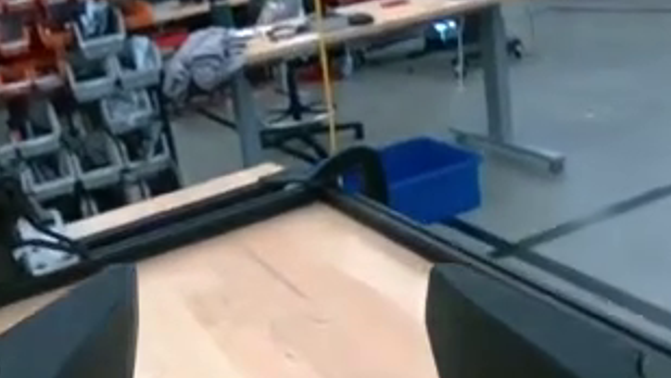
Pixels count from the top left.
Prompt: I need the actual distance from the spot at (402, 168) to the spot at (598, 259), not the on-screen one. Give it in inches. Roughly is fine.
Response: 33 inches

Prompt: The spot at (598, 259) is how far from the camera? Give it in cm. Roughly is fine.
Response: 230 centimetres

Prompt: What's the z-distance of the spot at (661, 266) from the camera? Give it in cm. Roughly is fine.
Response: 223 centimetres

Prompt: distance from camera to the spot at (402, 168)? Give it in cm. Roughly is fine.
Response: 286 centimetres

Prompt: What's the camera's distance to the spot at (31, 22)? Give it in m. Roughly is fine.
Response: 2.05 metres

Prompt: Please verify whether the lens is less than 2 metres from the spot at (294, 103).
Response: no

